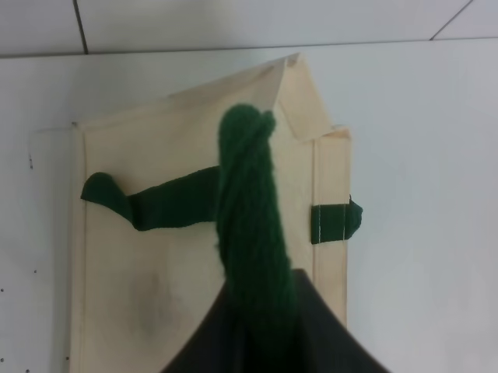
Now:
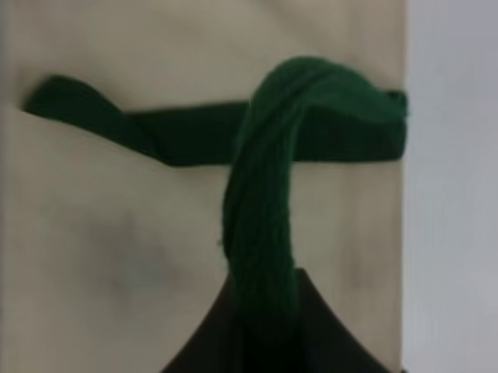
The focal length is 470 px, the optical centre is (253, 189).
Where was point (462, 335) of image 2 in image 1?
out of view
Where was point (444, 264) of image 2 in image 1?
[416, 324]
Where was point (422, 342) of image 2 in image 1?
out of view
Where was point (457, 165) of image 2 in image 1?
[418, 244]
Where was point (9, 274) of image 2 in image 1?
[76, 321]
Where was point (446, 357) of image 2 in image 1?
out of view
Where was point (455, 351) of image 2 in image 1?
out of view
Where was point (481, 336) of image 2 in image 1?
out of view
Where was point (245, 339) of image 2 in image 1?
on the gripper
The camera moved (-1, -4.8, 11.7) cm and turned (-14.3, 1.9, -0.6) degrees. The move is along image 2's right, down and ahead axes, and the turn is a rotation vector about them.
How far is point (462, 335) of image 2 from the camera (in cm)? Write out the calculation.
Match in image 1: out of view, so can't triangulate
Depth by eye ≈ 40.3 cm
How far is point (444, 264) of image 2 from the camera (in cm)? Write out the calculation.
Match in image 1: (416, 324)
Lens distortion: small
With the camera's turn undone = (416, 324) rotated by (14.3, -1.9, 0.6) degrees = (392, 204)
Disparity in y = 204 - 264 = -60 px
Pixels from centre = 204 - 189 = 15 px
Depth = (focal length * move down - pixels from centre * move ahead) / disparity = (470 * (-4.8) - 15 * 11.7) / (-60) = (-2256 - 175.5) / (-60) = -2431.5 / (-60) = 40.5 cm
